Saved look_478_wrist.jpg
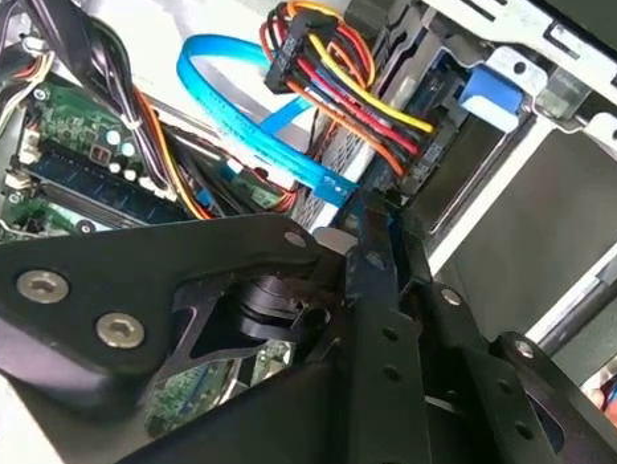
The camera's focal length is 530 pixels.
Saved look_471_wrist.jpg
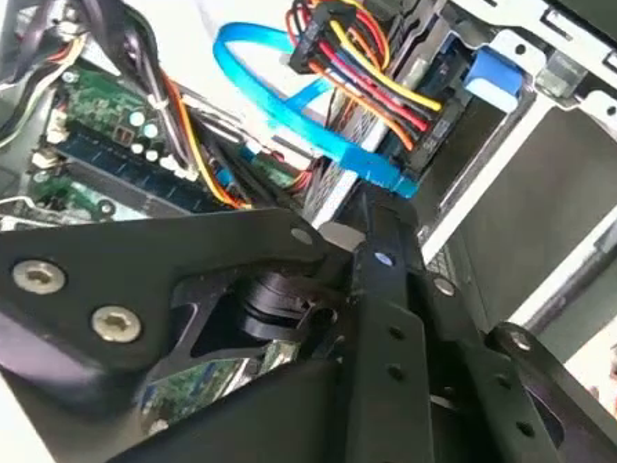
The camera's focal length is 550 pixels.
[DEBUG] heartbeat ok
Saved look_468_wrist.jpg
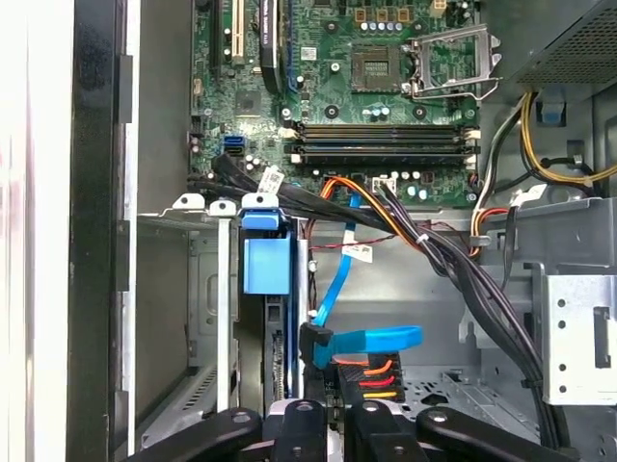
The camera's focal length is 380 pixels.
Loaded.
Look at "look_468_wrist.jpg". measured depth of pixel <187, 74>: 31.9 centimetres
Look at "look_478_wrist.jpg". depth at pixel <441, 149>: 15.2 centimetres
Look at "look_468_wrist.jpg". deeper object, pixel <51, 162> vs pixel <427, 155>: Pixel <51, 162>
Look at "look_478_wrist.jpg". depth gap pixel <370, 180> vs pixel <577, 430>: 7.5 centimetres
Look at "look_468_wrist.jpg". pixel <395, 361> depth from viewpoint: 18.9 centimetres
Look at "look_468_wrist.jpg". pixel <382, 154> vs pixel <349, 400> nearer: Pixel <349, 400>
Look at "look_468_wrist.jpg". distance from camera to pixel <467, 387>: 31.1 centimetres
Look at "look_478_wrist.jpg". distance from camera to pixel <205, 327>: 10.4 centimetres
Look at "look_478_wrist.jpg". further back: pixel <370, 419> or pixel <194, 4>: Pixel <194, 4>
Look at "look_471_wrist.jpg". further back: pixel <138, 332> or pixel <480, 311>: Pixel <480, 311>
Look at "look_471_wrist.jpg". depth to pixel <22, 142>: 36.0 centimetres
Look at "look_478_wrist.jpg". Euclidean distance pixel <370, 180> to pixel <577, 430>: 9.8 centimetres
